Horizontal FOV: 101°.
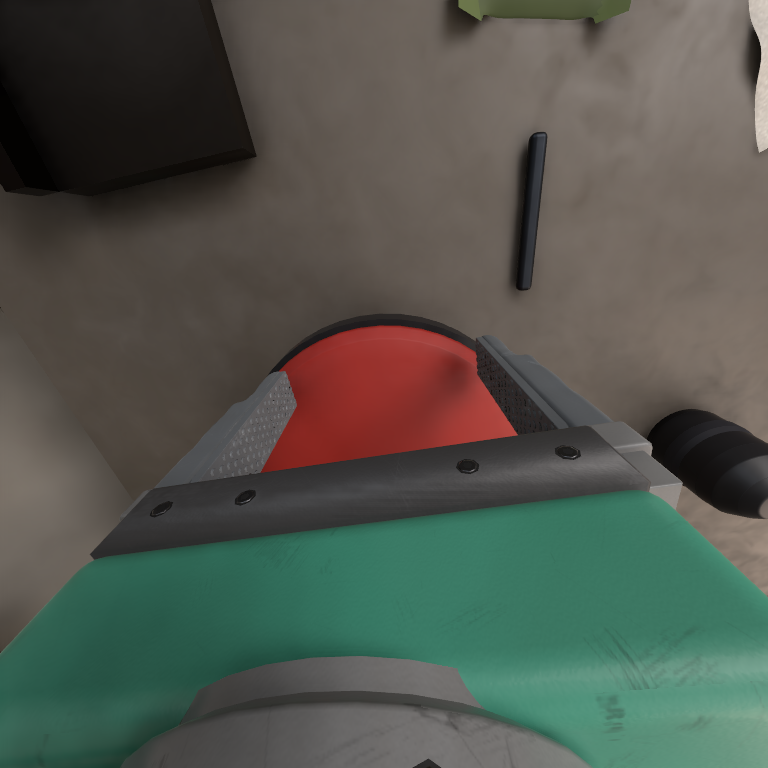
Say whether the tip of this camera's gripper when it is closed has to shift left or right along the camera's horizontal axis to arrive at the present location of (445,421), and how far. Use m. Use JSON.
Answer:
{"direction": "right", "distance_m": 0.042}

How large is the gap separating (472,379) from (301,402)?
0.362 ft

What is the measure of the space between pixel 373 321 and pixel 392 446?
0.283 feet

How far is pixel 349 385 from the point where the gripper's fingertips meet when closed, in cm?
2.5

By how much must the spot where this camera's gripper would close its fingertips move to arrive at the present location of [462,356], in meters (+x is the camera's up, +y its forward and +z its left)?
(0.011, 0.009, -0.050)

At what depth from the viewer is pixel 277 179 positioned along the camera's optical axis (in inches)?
9.55

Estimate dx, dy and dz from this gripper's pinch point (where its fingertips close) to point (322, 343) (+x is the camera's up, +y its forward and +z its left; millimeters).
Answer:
(19, 10, 37)

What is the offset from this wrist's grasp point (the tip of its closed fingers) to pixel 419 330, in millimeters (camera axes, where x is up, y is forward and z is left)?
(26, 7, -23)

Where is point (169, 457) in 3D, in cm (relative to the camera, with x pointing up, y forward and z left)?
(-8.3, 35.5, 24.3)

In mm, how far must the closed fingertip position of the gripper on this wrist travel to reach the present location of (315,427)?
63

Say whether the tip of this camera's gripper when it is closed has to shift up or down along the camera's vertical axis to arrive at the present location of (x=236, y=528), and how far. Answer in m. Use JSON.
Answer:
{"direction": "down", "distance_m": 0.036}

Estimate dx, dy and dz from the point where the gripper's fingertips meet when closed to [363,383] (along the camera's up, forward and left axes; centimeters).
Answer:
(-0.6, 1.2, 1.2)

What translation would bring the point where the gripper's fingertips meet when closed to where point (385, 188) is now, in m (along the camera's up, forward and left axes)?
(0.146, 0.059, -0.002)

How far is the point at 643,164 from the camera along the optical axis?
0.775 ft

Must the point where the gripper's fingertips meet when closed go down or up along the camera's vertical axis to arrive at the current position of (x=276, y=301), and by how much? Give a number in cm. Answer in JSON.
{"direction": "up", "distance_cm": 6.8}

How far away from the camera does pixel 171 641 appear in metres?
0.045

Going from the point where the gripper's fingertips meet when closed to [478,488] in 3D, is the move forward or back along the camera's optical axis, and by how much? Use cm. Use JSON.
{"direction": "back", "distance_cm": 12.5}

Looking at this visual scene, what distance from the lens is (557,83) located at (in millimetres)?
217

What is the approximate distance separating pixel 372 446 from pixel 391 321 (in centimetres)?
8.6

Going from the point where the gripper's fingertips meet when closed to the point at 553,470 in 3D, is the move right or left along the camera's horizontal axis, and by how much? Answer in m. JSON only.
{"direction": "right", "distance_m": 0.035}
